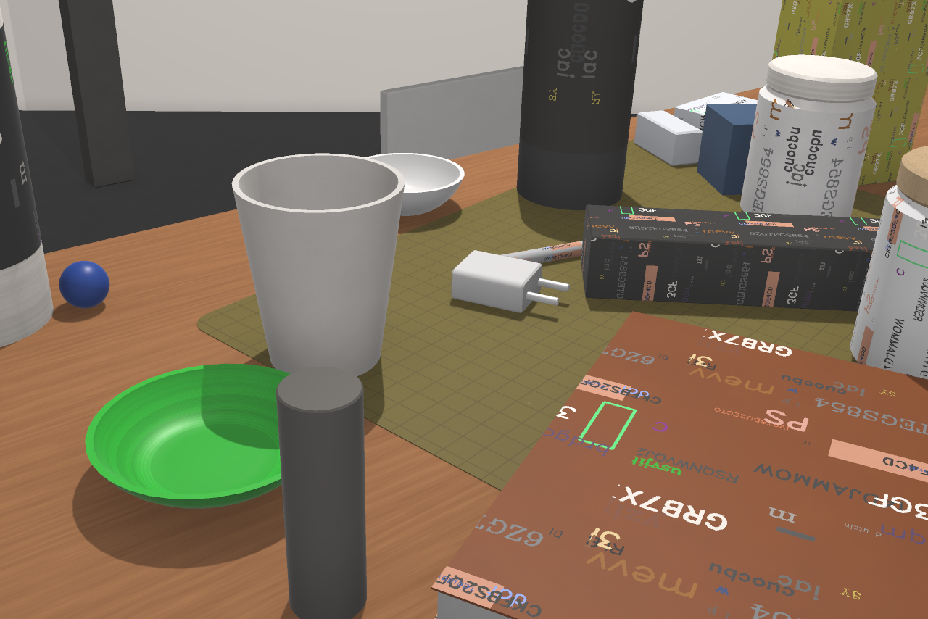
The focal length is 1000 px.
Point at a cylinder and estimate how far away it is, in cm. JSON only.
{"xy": [323, 491], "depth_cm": 31.3}
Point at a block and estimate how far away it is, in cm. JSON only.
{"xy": [668, 138], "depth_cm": 77.5}
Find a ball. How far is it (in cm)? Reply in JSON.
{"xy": [84, 284], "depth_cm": 52.3}
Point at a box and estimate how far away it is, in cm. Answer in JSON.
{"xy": [726, 257], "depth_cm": 55.1}
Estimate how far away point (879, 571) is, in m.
0.35
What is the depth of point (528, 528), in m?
0.36
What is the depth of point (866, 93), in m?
0.62
